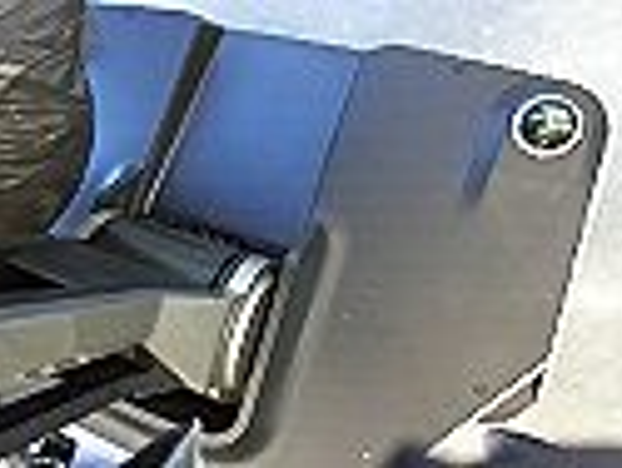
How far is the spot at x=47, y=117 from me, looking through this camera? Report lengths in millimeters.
271
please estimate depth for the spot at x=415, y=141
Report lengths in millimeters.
418
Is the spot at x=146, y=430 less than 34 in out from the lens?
yes
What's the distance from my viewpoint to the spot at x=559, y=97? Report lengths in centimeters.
39.1
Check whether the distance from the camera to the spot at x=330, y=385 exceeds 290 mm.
yes
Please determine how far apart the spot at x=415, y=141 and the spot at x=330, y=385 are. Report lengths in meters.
0.230
